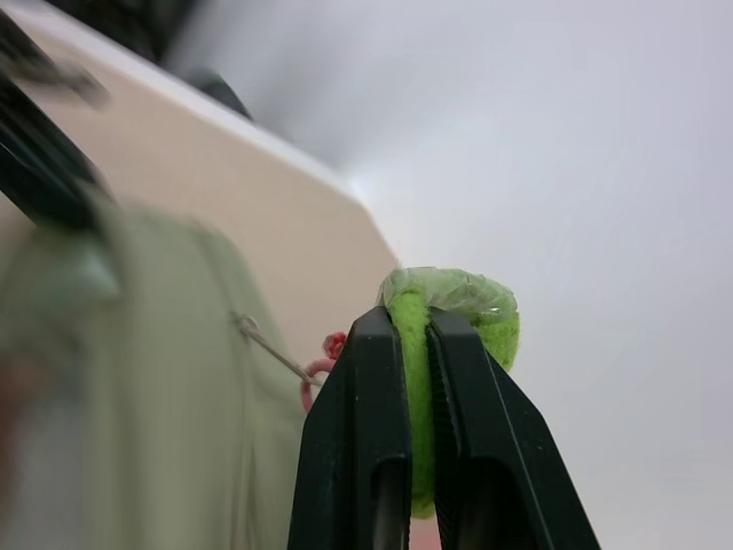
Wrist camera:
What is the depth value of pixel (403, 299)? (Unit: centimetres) Roughly 8.9cm.
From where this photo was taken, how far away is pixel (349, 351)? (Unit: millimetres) Its depth is about 73mm.
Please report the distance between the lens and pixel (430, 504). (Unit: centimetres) 7.3cm, roughly.
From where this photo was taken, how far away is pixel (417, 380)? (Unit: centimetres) It's roughly 7.5cm from the lens.
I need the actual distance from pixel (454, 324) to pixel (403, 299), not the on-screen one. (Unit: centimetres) Roughly 1.2cm in a straight line.
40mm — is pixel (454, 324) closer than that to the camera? no
